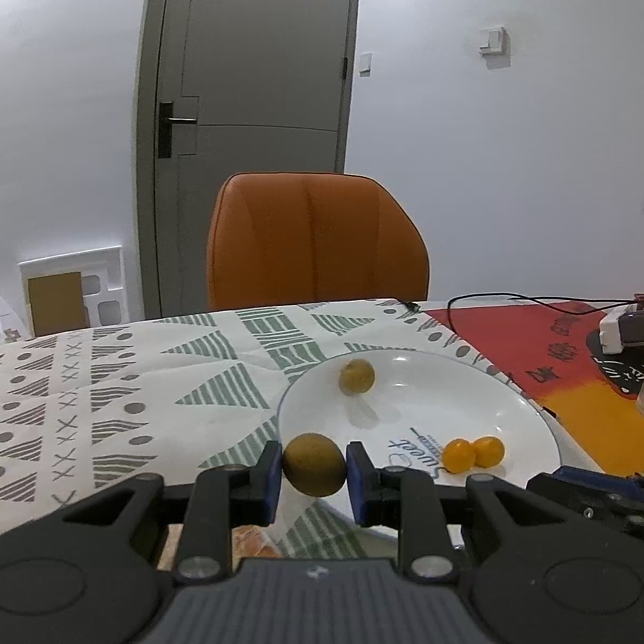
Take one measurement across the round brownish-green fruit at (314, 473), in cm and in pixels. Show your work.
Real size ≈ 2.3 cm
Endpoints: (314, 432), (314, 497)
Size in the image = 497 - 432 = 65 px
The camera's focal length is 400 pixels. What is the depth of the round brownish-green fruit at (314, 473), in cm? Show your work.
Depth = focal length * real size / size in the image = 400 * 2.3 / 65 = 14.2 cm
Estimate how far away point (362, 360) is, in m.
0.340
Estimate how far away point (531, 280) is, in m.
0.889
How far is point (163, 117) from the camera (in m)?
1.245
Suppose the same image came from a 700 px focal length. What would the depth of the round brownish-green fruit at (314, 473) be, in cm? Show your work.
Depth = focal length * real size / size in the image = 700 * 2.3 / 65 = 24.8 cm
